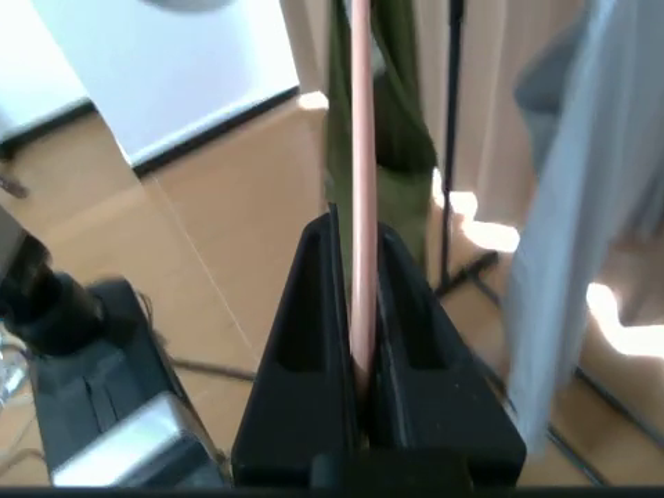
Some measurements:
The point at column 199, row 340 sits 1.4 m from the camera.
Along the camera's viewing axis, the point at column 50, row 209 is 2.0 m out.
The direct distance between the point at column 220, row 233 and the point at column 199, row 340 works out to 0.4 m.
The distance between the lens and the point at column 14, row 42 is 2.2 m.
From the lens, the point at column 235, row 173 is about 1.8 m away.
